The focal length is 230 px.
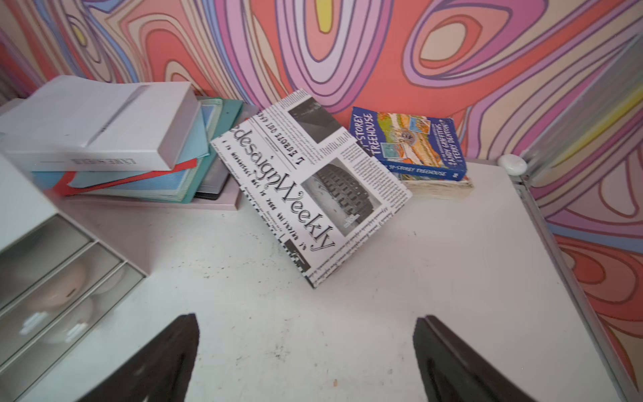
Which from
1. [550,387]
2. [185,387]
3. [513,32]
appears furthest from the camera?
[513,32]

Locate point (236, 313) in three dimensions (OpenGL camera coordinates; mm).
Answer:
(-94, -134, -287)

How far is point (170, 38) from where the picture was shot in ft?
1.399

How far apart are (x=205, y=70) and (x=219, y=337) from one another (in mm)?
455

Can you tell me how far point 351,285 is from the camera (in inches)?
12.33

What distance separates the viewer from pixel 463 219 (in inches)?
15.29

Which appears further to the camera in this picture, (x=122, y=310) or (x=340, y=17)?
(x=340, y=17)

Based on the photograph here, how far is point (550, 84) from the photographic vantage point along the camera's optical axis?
1.268ft

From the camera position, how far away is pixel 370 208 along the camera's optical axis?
1.038ft

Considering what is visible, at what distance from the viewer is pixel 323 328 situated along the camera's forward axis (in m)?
0.281

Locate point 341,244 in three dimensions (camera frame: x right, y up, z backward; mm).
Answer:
(40, -54, -293)

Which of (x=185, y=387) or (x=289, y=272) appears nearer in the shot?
(x=185, y=387)

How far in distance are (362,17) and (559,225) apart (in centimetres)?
51.0

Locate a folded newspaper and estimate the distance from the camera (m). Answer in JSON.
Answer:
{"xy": [313, 194], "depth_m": 0.323}

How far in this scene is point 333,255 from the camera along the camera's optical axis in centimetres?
28.7

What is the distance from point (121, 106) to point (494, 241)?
65.9 centimetres

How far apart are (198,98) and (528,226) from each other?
0.668 metres

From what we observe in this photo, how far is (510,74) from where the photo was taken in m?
0.386
